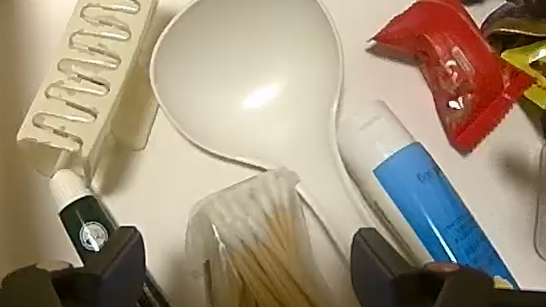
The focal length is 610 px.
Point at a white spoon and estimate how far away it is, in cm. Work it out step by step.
Position in the image: (245, 70)
Edge pixels: (240, 163), (336, 34)
Apparent size = √((336 - 240)² + (163 - 34)²) = 161 px
Real size ≈ 6.2 cm
Depth = focal length × real size / apparent size = 610 × 6.2 / 161 = 23.5 cm
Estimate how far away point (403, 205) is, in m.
0.208
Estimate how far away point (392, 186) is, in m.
0.211
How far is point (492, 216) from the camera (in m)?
0.235
